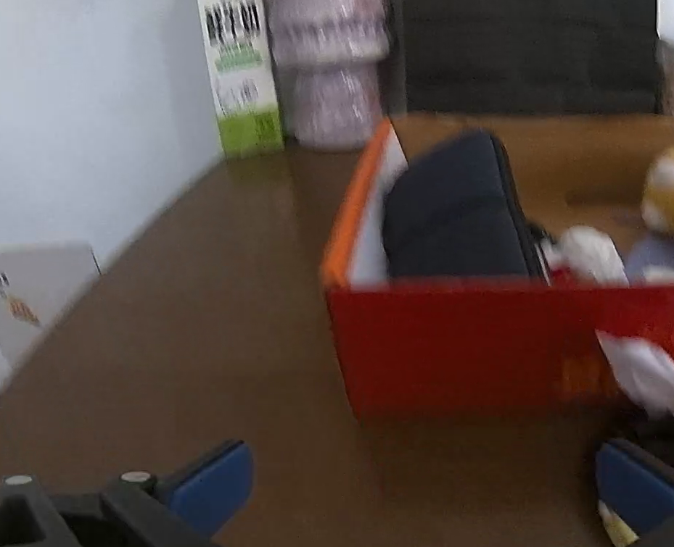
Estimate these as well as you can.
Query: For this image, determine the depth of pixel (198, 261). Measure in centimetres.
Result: 39.8 cm.
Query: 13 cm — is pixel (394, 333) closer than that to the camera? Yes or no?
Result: No.
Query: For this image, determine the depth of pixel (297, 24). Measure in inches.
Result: 20.2 in.
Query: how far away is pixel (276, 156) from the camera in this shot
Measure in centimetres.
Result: 59.4 cm.
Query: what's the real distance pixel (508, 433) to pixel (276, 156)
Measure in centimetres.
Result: 45.2 cm.
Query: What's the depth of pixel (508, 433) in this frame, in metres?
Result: 0.212 m.
